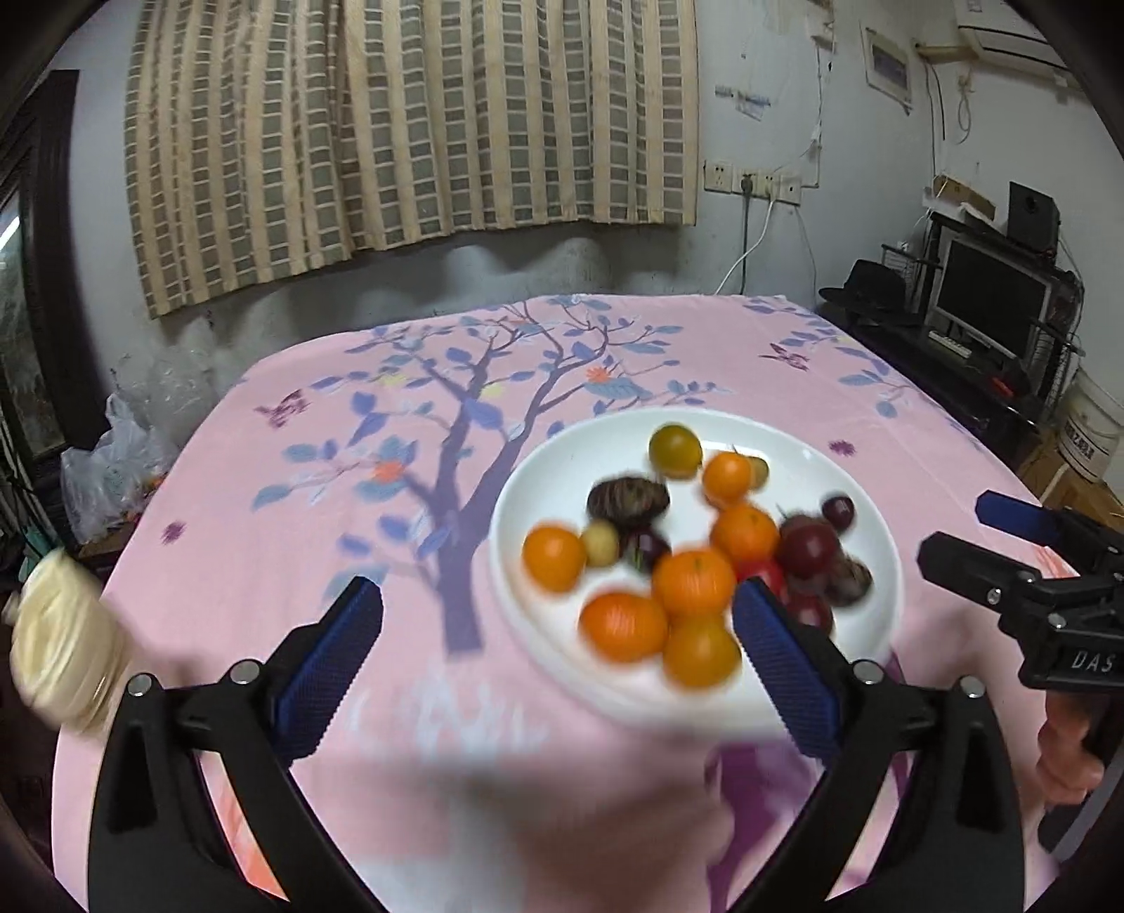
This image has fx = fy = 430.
1. Please report the distance between the lens and the dark purple round fruit at pixel 809,546. In cm, please.
19.8 centimeters
2. Report the longest visible dimension of the dark brown fruit at pixel 630,502. In cm, please.
5.1 centimeters
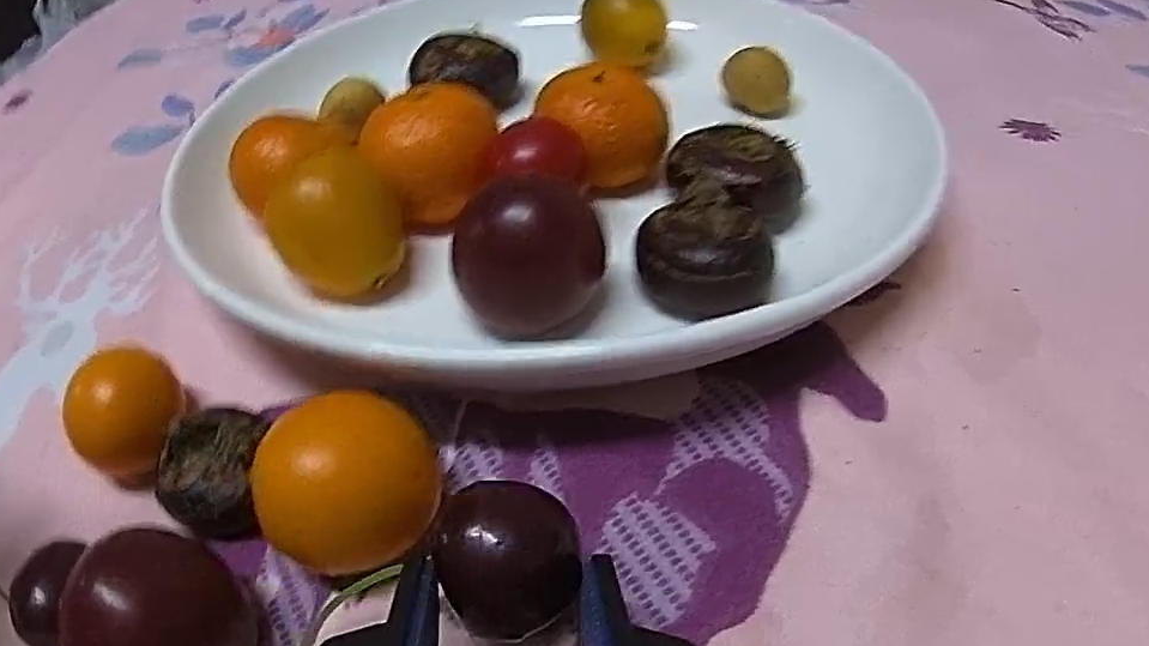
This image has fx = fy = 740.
3. Please report the distance between the lens and the red tomato at pixel 536,145. In cm, please.
19.2 centimeters
